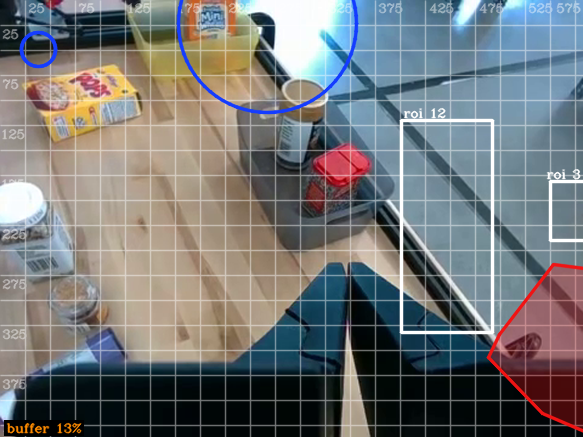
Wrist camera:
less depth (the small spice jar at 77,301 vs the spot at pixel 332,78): the small spice jar at 77,301
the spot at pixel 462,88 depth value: 2.38 m
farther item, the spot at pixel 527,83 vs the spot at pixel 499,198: the spot at pixel 527,83
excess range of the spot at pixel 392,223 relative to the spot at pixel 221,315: 0.09 m
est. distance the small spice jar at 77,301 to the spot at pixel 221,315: 0.14 m
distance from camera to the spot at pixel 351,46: 2.48 m
